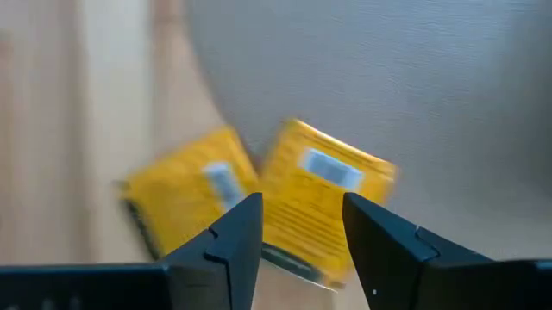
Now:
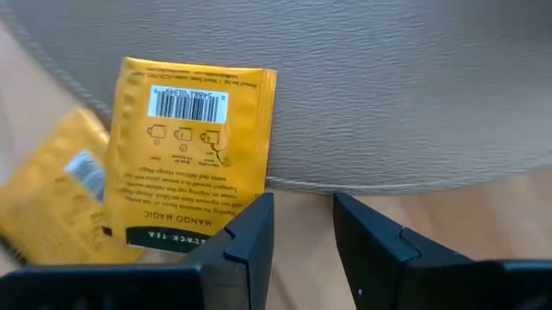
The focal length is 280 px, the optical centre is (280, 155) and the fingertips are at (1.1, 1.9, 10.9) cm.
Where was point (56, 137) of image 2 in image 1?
[206, 145]
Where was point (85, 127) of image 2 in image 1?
[229, 145]
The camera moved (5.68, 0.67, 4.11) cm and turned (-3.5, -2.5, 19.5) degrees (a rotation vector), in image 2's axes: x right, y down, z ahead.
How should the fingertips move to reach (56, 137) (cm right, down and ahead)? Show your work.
In image 1: (206, 145)
Lens distortion: small
Corrected for the turn = (206, 145) rotated by (3.5, 2.5, -19.5) degrees = (217, 151)
Parallax in x = 217 - 56 = 161 px
Pixels from centre = 217 - 280 = -63 px
Depth = (focal length · move right - pixels from centre · move ahead) / parallax = (280 · 5.68 - (-63) · 4.11) / 161 = (1590.4 - (-258.93)) / 161 = 1849.33 / 161 = 11.5 cm
Right of the camera = (x - centre x) · depth / focal length = (56 - 280) · 11.5 / 280 = -9.2 cm
Down from the camera = (y - centre y) · depth / focal length = (137 - 155) · 11.5 / 280 = -0.7 cm
From the fingertips = (right, down, depth) - fingertips = (-9.2, -0.7, 11.5) - (1.1, 1.9, 10.9) = (-10.3, -2.6, 0.6) cm
Between the fingers? no
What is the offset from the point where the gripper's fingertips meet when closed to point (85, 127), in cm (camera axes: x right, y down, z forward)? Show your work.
In image 1: (229, 145)
Lens distortion: small
Corrected for the turn = (229, 145) rotated by (3.5, 2.5, -19.5) degrees = (238, 144)
Parallax in x = 238 - 85 = 153 px
Pixels from centre = 238 - 280 = -42 px
Depth = (focal length · move right - pixels from centre · move ahead) / parallax = (280 · 5.68 - (-42) · 4.11) / 153 = (1590.4 - (-172.62)) / 153 = 1763.02 / 153 = 11.5 cm
Right of the camera = (x - centre x) · depth / focal length = (85 - 280) · 11.5 / 280 = -8.0 cm
Down from the camera = (y - centre y) · depth / focal length = (127 - 155) · 11.5 / 280 = -1.1 cm
From the fingertips = (right, down, depth) - fingertips = (-8.0, -1.1, 11.5) - (1.1, 1.9, 10.9) = (-9.1, -3.0, 0.6) cm
Between the fingers? no
